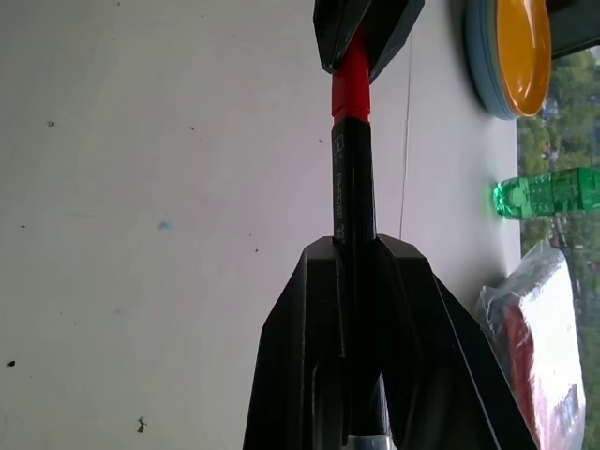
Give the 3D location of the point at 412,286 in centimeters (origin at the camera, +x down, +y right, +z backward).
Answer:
(1.1, 2.1, -6.7)

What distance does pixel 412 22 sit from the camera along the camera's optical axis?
101mm

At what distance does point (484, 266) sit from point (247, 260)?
0.34 m

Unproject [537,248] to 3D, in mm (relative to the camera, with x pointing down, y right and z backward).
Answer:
(26, 268, -404)

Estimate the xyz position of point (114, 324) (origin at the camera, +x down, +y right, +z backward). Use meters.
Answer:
(0.039, -0.070, -0.142)

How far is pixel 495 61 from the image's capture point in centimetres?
37.8

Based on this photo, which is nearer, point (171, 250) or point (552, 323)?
point (171, 250)

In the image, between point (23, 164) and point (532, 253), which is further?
point (532, 253)

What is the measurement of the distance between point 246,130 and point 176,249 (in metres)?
0.08

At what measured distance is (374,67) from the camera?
4.14 inches

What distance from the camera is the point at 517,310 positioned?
308 millimetres

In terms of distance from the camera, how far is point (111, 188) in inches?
5.77

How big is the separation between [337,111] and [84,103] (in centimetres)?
10.3

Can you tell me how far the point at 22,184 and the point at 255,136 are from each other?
0.11 meters

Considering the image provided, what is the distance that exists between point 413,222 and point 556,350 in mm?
188

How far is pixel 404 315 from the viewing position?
2.50 inches

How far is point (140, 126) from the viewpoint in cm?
15.8

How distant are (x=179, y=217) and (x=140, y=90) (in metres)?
0.06

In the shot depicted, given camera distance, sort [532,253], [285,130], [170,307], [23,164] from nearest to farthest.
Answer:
[23,164] → [170,307] → [285,130] → [532,253]

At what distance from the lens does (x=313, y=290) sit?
0.221 ft

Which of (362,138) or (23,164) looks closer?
(362,138)

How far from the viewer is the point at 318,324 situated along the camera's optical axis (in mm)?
62

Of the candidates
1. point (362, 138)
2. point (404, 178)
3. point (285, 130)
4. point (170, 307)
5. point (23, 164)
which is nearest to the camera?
point (362, 138)
